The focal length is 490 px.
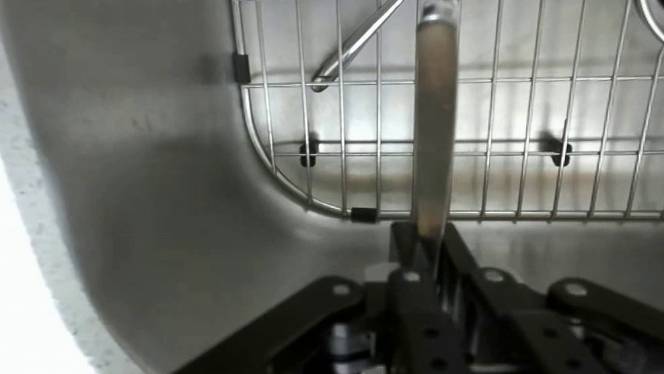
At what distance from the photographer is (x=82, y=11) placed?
0.661 ft

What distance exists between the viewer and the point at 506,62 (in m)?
0.364

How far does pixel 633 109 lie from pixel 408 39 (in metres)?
0.175

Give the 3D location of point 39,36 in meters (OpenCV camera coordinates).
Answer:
(-0.103, -0.053, 0.175)

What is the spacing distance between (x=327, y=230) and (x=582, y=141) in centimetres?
20.7

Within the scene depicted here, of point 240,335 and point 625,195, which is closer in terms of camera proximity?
point 240,335

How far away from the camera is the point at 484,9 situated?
352mm

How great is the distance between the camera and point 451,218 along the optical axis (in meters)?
0.402

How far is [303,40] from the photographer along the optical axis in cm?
36.6

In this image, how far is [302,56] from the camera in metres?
0.351

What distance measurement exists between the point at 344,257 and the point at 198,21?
0.191 m

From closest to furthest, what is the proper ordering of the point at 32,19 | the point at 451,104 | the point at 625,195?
1. the point at 451,104
2. the point at 32,19
3. the point at 625,195

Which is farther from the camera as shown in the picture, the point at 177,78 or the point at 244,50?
the point at 244,50

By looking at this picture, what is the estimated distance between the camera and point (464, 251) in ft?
0.476

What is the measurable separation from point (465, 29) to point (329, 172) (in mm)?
145

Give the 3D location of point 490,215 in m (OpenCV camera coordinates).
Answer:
(0.128, 0.024, 0.398)

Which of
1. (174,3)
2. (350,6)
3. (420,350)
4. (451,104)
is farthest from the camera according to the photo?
(350,6)

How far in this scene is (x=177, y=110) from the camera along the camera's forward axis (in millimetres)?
284

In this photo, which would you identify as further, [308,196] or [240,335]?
[308,196]

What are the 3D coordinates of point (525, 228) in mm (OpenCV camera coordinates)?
(156, 33, 398)

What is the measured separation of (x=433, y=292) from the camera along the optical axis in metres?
0.120

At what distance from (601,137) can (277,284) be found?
26.7 cm

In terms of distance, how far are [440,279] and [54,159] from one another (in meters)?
0.143
